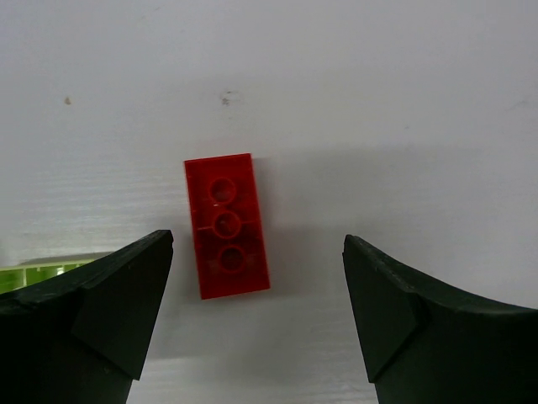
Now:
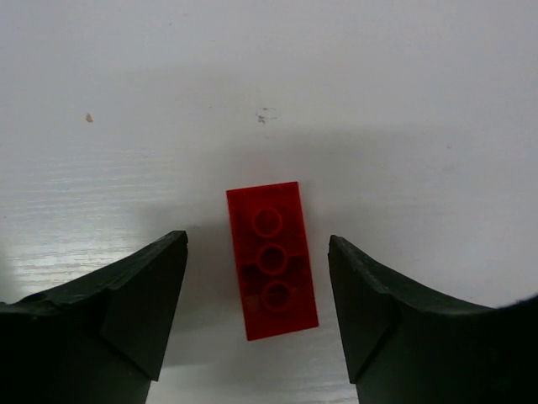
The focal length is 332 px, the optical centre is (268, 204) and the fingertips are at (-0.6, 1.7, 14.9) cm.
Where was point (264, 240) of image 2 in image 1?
[219, 207]
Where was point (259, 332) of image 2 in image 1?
[213, 292]
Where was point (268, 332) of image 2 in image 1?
[222, 292]
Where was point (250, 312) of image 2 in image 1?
[205, 273]
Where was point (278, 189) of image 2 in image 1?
[232, 160]
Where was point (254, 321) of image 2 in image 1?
[209, 281]
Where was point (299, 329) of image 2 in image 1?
[252, 290]
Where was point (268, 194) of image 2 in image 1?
[223, 165]
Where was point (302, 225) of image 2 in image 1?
[254, 194]
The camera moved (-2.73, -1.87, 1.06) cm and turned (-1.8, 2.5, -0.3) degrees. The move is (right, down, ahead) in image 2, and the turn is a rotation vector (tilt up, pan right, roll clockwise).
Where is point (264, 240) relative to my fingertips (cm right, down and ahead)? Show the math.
In image 1: (219, 207)
Lens distortion: small
With the camera's turn undone = (219, 207) rotated by (1.8, -2.5, 0.3) degrees = (204, 196)
Shift in x = 204 − 264 = -60 px
Pixels from centre = 204 − 268 = -64 px
Depth = (focal length × move right − pixels from centre × move ahead) / shift = (332 × (-2.73) − (-64) × 1.06) / (-60) = (-906.36 − (-67.84)) / (-60) = -838.52 / (-60) = 14.0 cm
Right of the camera = (x − centre x) × depth / focal length = (264 − 268) × 14.0 / 332 = -0.2 cm
Down from the camera = (y − centre y) × depth / focal length = (240 − 204) × 14.0 / 332 = 1.5 cm
Offset = (right, down, depth) − fingertips = (-0.2, 1.5, 14.0) − (-0.6, 1.7, 14.9) = (0.4, -0.2, -0.9) cm
Between the fingers? yes
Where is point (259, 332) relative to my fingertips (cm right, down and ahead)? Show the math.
In image 1: (213, 292)
Lens distortion: small
With the camera's turn undone = (213, 292) rotated by (1.8, -2.5, 0.3) degrees = (198, 281)
Shift in x = 198 − 259 = -61 px
Pixels from centre = 198 − 268 = -70 px
Depth = (focal length × move right − pixels from centre × move ahead) / shift = (332 × (-2.73) − (-70) × 1.06) / (-61) = (-906.36 − (-74.2)) / (-61) = -832.16 / (-61) = 13.6 cm
Right of the camera = (x − centre x) × depth / focal length = (259 − 268) × 13.6 / 332 = -0.4 cm
Down from the camera = (y − centre y) × depth / focal length = (332 − 204) × 13.6 / 332 = 5.2 cm
Offset = (right, down, depth) − fingertips = (-0.4, 5.2, 13.6) − (-0.6, 1.7, 14.9) = (0.2, 3.5, -1.3) cm
Between the fingers? maybe
